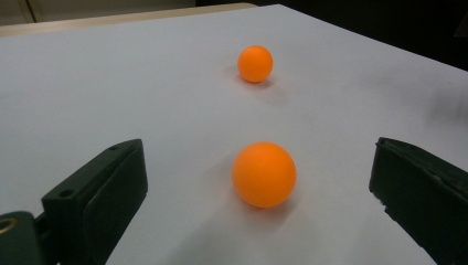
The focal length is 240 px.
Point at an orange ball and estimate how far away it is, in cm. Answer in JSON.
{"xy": [264, 168], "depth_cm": 13.1}
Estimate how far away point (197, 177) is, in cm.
16.3
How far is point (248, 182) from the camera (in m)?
0.133
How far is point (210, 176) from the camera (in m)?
0.166
